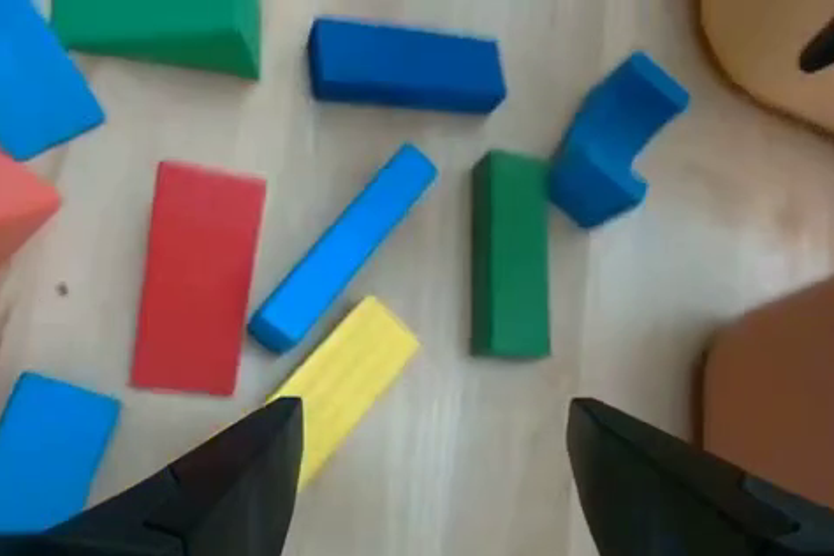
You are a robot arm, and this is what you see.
Could you work out how far sideways the hand must move to line up with the yellow bar at pixel (x=349, y=382)? Report lengths in cm.
2.0 to the left
In the approach direction, what's the distance between the fingertips and the yellow bar at pixel (x=349, y=382)? Report lengths in cm.
5.5
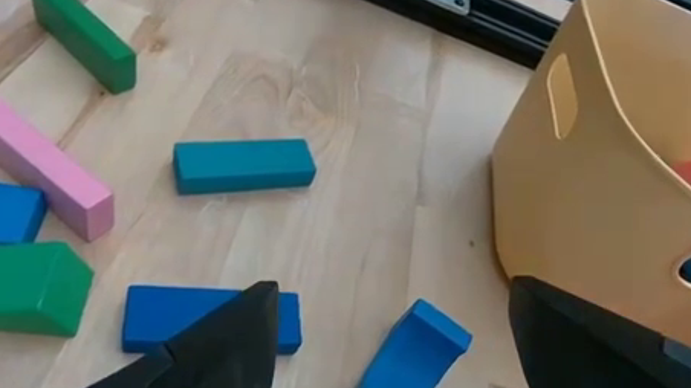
Could you work out how far sideways the hand must move to line up with the blue arch block at pixel (x=396, y=381)? Report lengths in cm.
1.3 to the right
In the approach direction, what's the distance between the fingertips and the blue arch block at pixel (x=396, y=381)? Report lengths in cm.
8.0
